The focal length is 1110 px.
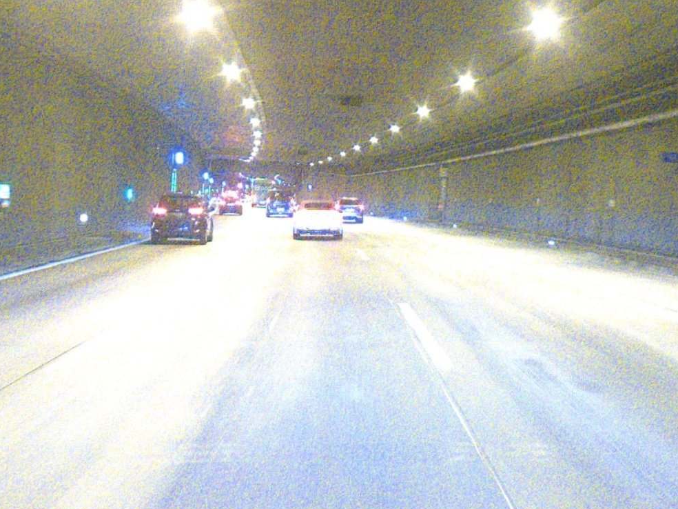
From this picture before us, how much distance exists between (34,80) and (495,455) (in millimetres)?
24594

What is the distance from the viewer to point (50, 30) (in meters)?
26.9

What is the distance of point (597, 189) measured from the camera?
34.3 meters

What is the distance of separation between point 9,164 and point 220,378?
19.1 m

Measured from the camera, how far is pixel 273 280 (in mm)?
20064

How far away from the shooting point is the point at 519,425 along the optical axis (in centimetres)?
750

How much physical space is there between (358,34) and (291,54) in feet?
14.8

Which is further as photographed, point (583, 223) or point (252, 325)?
point (583, 223)

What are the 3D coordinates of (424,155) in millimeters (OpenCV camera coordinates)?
(5748, -6313, 74299)

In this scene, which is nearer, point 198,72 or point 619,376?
point 619,376

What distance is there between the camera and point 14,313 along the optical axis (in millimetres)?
14670

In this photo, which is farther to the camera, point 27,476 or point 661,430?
point 661,430

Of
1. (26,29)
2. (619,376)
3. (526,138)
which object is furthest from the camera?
(526,138)

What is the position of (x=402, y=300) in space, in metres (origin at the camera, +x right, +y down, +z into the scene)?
(0.94, 0.64, 16.59)

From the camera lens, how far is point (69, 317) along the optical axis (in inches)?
556

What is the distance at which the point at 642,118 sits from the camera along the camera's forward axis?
94.0 feet

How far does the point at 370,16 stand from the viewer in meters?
22.6

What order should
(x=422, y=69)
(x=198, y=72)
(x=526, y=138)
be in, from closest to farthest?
1. (x=422, y=69)
2. (x=198, y=72)
3. (x=526, y=138)

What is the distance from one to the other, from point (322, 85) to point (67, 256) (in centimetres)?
1314

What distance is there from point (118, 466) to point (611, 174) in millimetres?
27965

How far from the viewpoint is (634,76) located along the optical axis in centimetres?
2986

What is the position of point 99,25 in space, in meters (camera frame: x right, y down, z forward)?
(-5.58, -5.11, 26.15)

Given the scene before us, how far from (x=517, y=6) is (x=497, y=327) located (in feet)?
29.7
